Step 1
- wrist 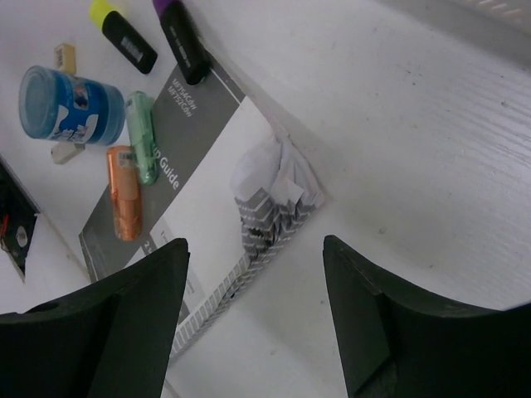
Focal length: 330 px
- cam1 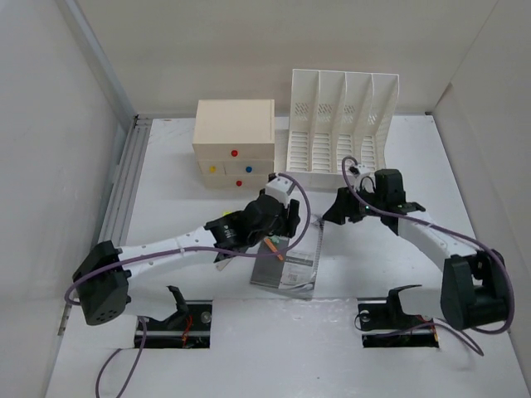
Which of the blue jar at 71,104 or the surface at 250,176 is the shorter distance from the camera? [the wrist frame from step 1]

surface at 250,176

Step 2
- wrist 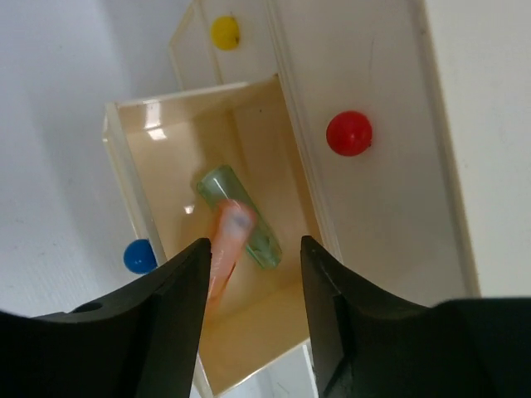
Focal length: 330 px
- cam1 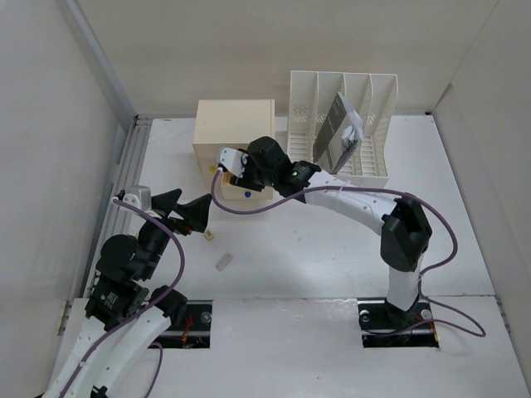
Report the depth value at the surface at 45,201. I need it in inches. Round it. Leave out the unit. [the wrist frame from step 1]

17

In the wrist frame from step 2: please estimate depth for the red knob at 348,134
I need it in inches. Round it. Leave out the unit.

5

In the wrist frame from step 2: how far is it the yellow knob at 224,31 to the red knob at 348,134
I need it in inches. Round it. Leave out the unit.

4

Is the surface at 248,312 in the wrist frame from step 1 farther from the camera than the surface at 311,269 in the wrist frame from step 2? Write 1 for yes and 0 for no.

1

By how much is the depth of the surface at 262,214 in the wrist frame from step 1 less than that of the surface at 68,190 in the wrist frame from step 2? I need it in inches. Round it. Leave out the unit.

3

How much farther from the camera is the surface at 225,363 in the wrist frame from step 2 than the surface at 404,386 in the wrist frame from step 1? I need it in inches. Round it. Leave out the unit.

5

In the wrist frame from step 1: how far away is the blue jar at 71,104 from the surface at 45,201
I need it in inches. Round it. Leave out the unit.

8

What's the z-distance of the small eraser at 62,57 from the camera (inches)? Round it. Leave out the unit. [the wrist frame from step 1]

15

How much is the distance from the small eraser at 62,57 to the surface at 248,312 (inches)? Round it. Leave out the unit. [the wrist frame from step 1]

14

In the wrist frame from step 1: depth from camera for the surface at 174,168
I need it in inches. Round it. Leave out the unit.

11

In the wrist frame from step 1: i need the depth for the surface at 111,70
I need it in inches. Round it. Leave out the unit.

13

